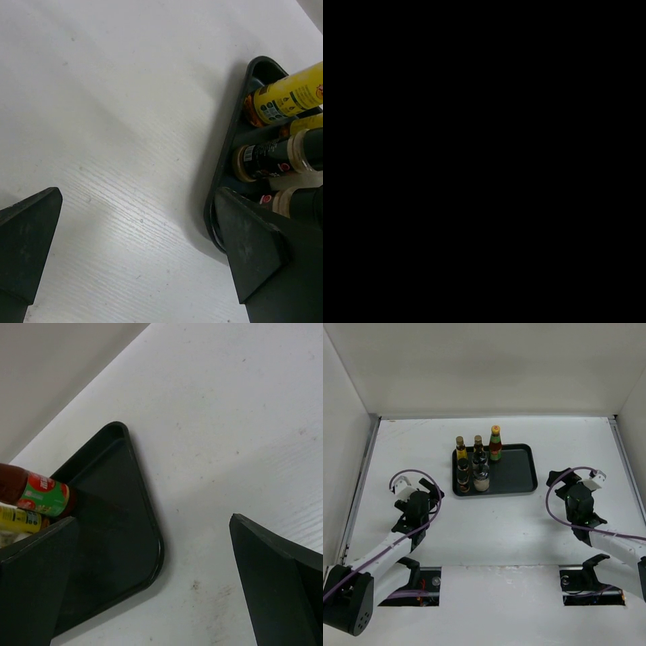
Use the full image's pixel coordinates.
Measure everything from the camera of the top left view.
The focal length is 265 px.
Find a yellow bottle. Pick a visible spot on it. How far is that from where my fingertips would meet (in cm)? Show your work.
Where the fingertips would meet: pixel (136, 193), depth ≈ 14.9 cm
Yellow bottle: pixel (299, 89), depth ≈ 25.5 cm
Forward = object depth - fingertip depth = 25.5 - 14.9 = 10.6 cm
Right of the fingertips ≈ 15.5 cm
Down from the fingertips ≈ -8.9 cm
Straight-line distance = √(forward² + right² + down²) = √(10.6² + 15.5² + (-8.9)²) = 20.8 cm
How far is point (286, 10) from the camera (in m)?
0.404
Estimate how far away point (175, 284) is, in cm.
23.1
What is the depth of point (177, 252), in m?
0.237
